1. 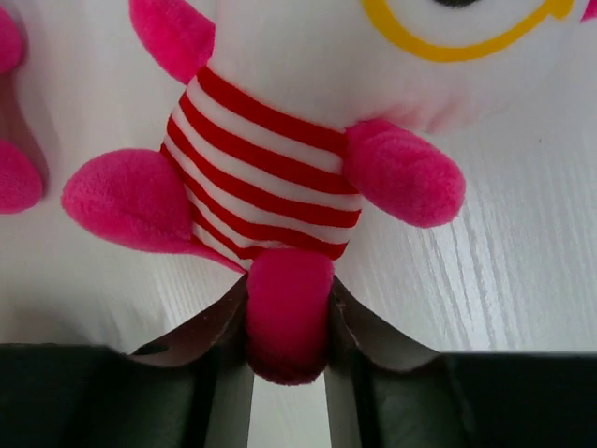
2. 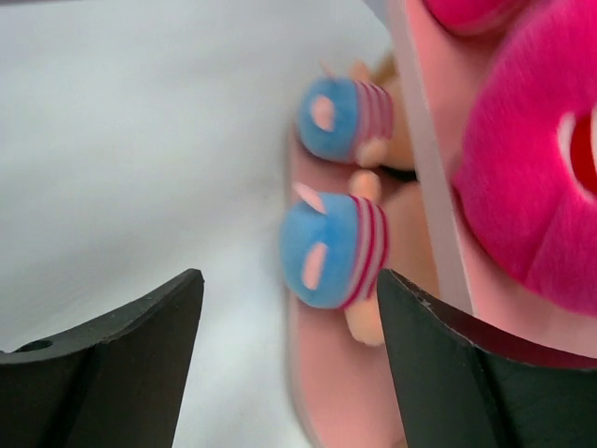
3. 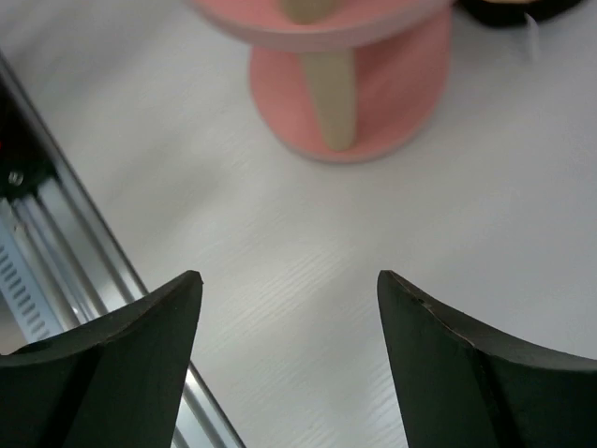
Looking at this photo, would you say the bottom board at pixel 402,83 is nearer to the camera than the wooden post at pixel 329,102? no
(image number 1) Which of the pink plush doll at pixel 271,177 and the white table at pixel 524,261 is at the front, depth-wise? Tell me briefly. Looks like the pink plush doll.
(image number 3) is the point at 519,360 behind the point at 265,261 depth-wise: no
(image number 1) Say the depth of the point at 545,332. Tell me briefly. Looks like 165 mm.
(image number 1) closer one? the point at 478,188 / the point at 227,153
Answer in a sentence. The point at 227,153 is the nearer one.
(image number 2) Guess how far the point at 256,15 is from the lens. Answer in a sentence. I'd estimate 469 mm.
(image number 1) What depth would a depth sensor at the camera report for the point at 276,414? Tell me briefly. 198 mm.
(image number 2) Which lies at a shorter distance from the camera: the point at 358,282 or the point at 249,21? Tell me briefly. the point at 358,282
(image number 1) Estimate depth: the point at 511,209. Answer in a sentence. It's 161 mm away.
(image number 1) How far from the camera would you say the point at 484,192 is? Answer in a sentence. The point at 484,192 sits about 162 mm away.
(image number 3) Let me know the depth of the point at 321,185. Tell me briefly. Approximately 343 mm.
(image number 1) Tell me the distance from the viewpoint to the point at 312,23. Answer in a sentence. I'd estimate 92 mm.
